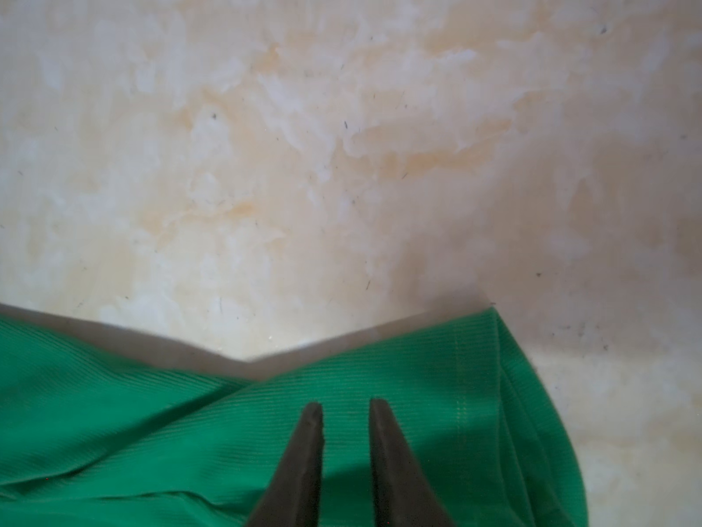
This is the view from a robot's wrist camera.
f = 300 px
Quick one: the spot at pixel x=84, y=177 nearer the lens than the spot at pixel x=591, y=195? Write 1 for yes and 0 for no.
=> 0
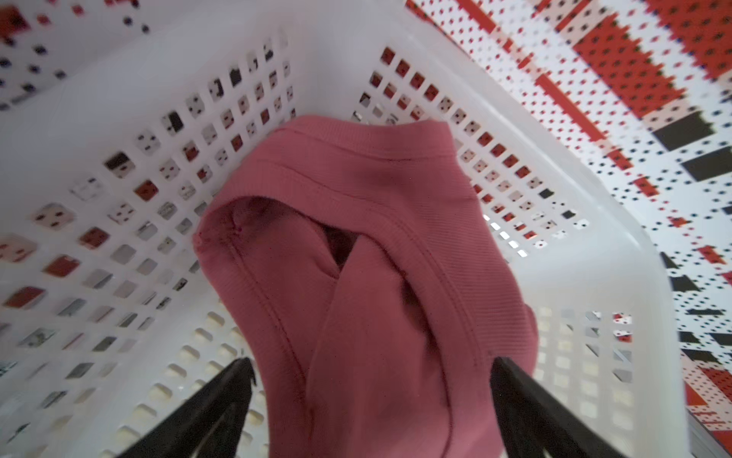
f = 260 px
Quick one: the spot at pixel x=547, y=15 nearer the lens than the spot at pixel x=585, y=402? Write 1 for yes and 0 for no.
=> 0
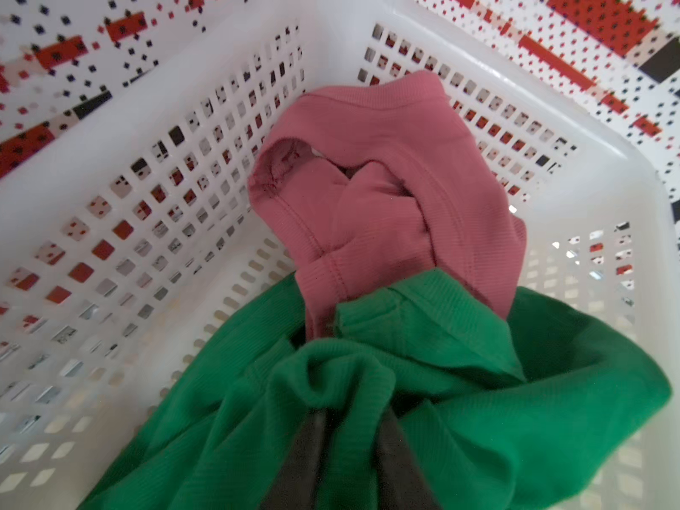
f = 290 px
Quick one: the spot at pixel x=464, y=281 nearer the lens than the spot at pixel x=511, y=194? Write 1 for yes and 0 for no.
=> 1
